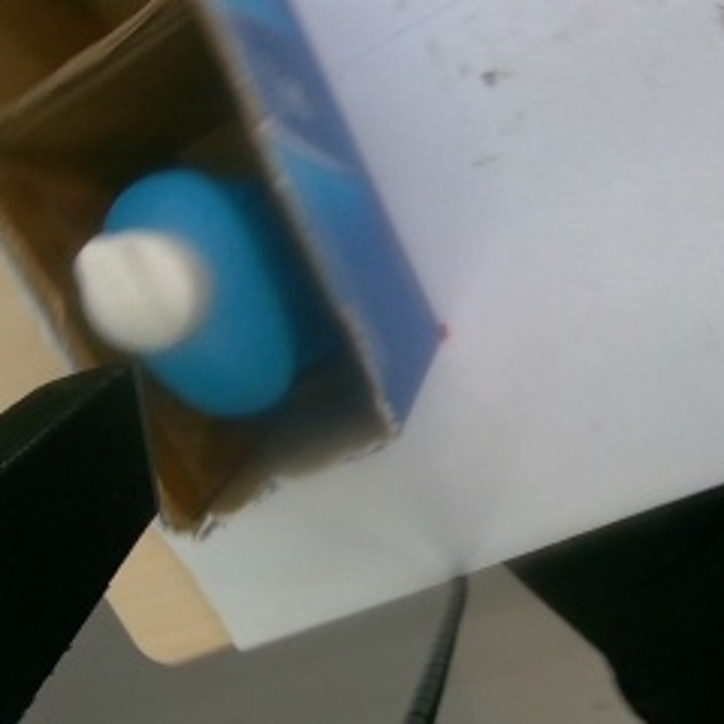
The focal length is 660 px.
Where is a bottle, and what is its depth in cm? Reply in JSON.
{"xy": [197, 291], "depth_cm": 18.6}
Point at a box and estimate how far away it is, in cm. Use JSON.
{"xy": [85, 92], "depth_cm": 21.2}
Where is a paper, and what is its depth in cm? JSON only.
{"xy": [716, 188], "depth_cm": 33.8}
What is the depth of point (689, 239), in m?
0.35
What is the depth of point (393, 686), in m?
1.19
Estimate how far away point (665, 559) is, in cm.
51.5
